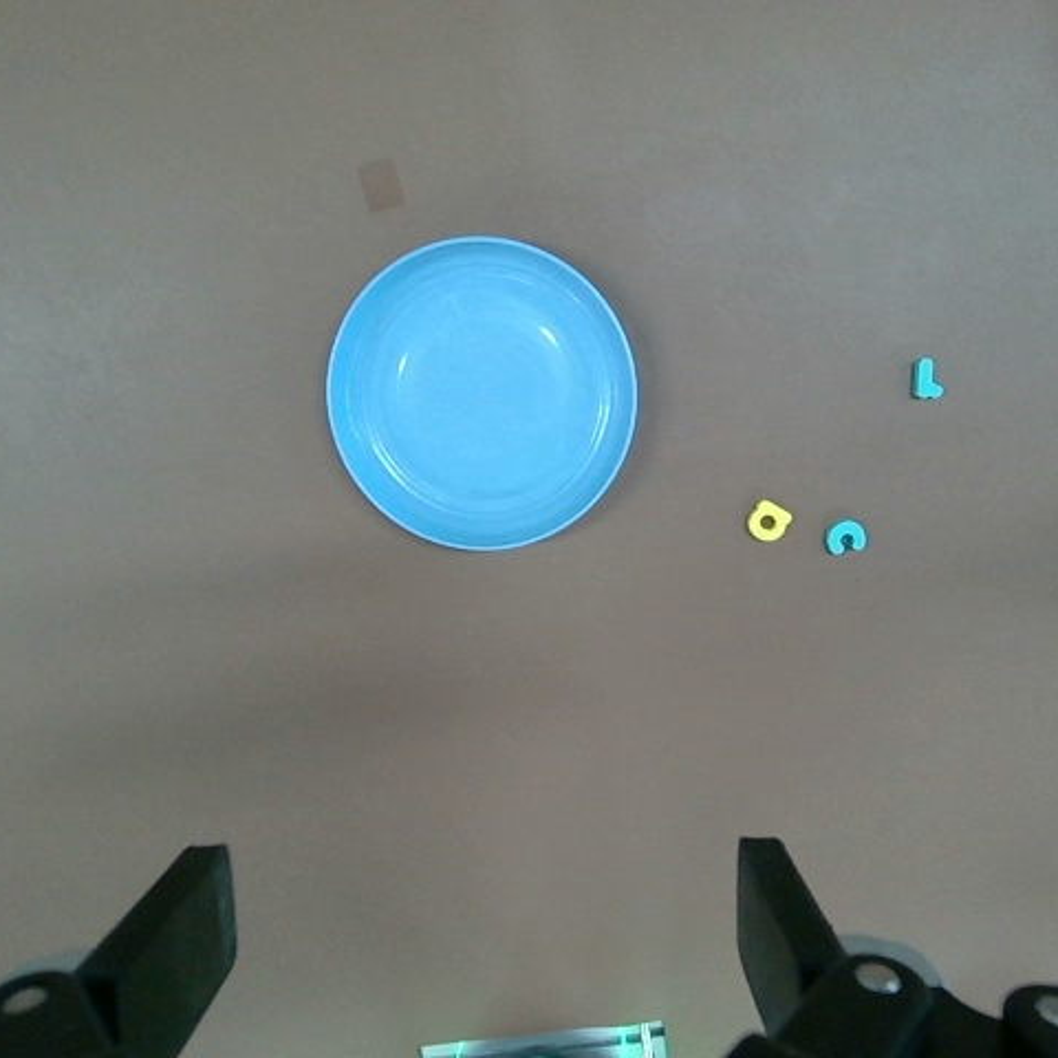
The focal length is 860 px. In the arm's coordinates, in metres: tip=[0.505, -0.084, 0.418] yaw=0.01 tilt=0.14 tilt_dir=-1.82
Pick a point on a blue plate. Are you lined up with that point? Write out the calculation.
Blue plate: at (481, 375)
Going straight down, the gripper lands at: (551, 494)
Offset right in the image ≈ -0.044 m
Offset up in the image ≈ 0.078 m
Image right, in the arm's axes = (cos(yaw), sin(yaw)) = (cos(0.01), sin(0.01)) = (1.000, 0.010)
Image up, in the arm's axes = (-sin(yaw), cos(yaw)) = (-0.010, 1.000)
Move = offset right × image right + offset up × image up = -0.044 × (1.000, 0.010) + 0.078 × (-0.010, 1.000) = (-0.045, 0.078) m
Target = tip + move = (0.505, -0.084) + (-0.045, 0.078) = (0.460, -0.006) m
Distance to move = √((-0.045)² + 0.078²) = 0.090 m
Lined up (within 0.02 m)? 0.090 ≥ 0.02, so no
